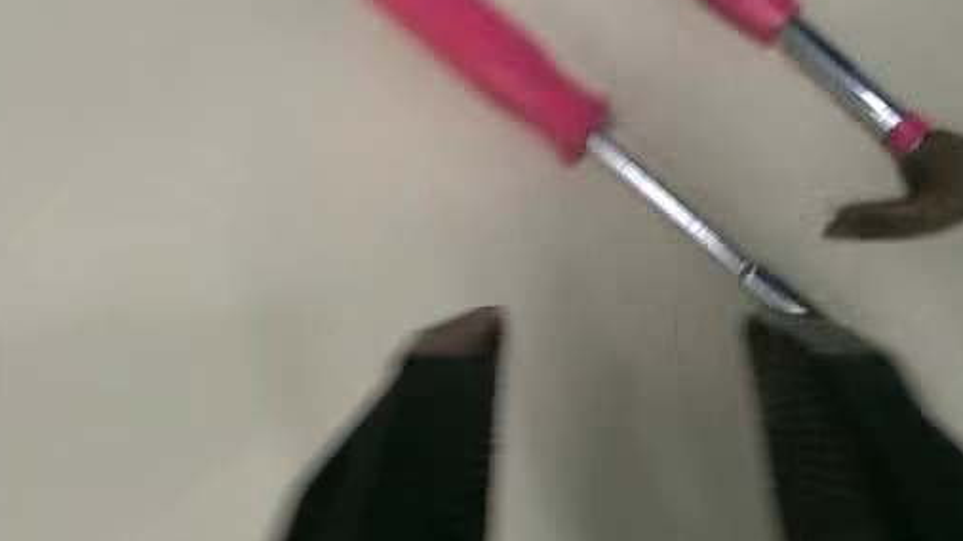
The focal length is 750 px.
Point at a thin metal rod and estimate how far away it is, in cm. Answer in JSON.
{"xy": [807, 46], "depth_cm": 21.5}
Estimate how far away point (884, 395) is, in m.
0.070
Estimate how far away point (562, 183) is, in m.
0.203
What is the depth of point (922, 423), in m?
0.067
